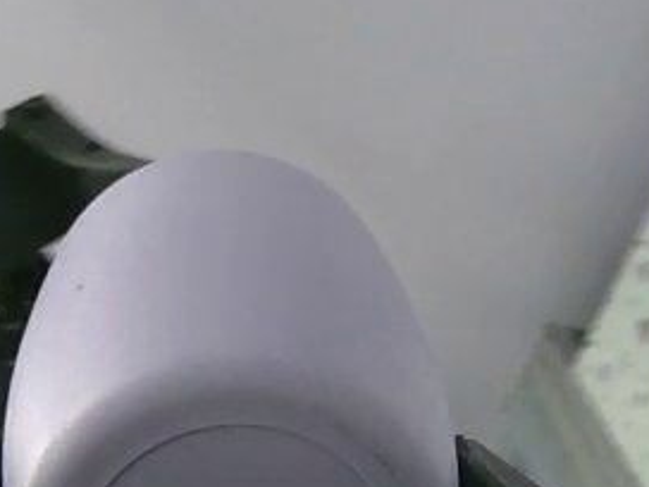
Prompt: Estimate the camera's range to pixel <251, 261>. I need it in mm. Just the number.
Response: 127

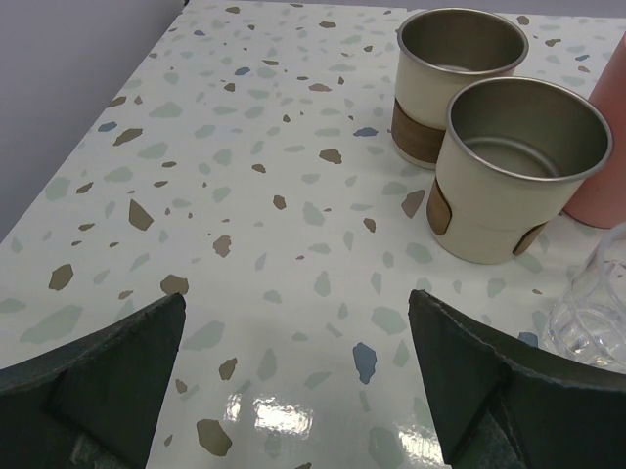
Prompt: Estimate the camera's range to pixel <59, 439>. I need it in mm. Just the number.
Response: 75

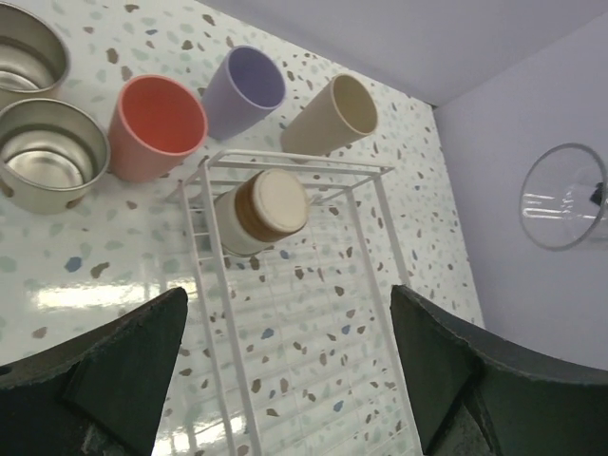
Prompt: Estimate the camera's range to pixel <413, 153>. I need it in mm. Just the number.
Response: 800

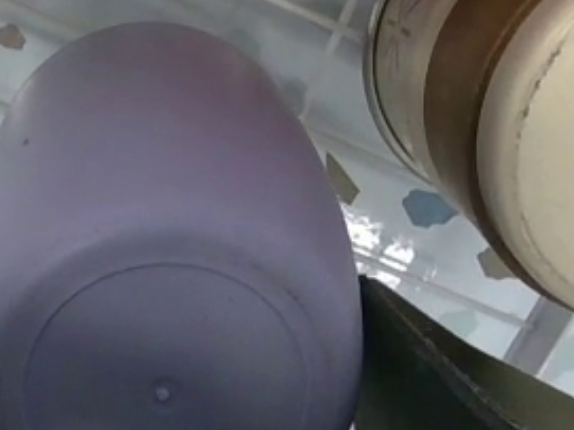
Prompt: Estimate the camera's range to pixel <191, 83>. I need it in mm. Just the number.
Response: 142

